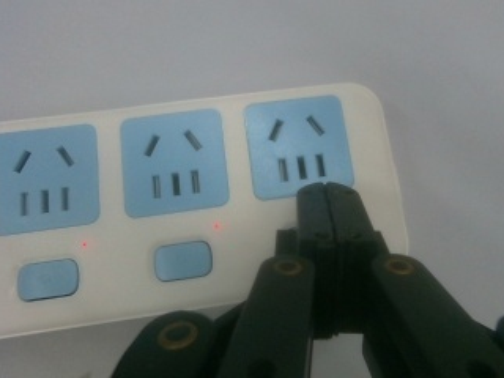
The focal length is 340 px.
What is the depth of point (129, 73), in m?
0.151
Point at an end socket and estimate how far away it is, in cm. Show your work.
Pixel: (298, 147)
Edges: (249, 153), (346, 141)
Apparent size = √((346 - 249)² + (153 - 141)²) = 98 px
Real size ≈ 3.3 cm
Depth = focal length · real size / apparent size = 340 · 3.3 / 98 = 11.4 cm
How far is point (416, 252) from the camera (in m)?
0.141
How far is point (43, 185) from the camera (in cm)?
11.1
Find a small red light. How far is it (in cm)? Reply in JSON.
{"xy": [218, 227], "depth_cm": 11.0}
